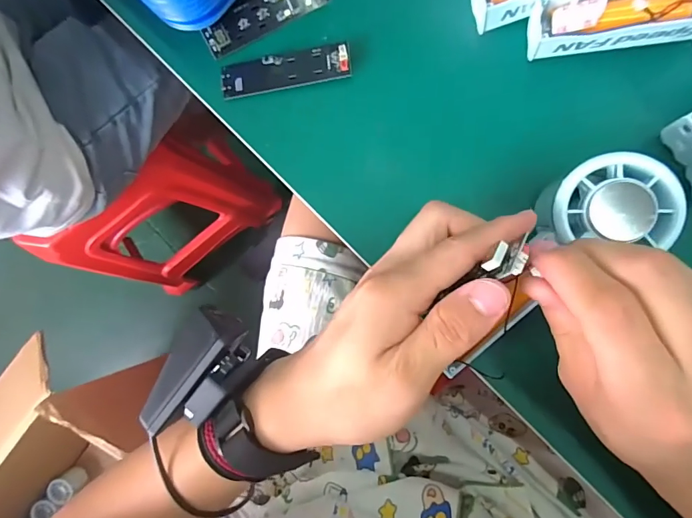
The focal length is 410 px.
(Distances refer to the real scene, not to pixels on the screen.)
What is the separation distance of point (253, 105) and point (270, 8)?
67 mm

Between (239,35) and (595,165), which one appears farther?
(239,35)

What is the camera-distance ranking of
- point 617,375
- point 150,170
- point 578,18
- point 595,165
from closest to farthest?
point 617,375 → point 595,165 → point 578,18 → point 150,170

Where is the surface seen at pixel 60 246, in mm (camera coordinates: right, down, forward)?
(-444, -19, 636)

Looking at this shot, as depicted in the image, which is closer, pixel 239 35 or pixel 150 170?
pixel 239 35

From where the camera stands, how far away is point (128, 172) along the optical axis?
0.567 m

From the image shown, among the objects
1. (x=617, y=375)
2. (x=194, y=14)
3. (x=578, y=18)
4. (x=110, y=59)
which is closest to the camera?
(x=617, y=375)

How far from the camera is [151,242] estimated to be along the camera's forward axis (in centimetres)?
112.5

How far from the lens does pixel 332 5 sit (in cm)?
28.3

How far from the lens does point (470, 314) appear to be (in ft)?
0.570

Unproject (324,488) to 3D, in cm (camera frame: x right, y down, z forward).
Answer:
(-1.9, 20.6, 36.7)

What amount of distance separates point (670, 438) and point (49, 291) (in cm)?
185.0

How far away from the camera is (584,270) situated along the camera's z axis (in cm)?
16.3

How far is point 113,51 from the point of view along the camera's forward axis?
488 millimetres

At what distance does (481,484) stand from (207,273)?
2.751ft

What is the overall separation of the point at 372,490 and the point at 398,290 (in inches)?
10.56

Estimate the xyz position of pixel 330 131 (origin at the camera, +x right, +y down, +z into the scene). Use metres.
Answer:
(-0.011, -0.092, 0.295)

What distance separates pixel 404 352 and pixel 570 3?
0.220 m

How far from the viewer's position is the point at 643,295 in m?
0.152

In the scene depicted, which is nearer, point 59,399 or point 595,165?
point 595,165

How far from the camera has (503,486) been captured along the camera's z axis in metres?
0.384

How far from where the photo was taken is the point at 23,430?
66.8cm

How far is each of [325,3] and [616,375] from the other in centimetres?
28.2
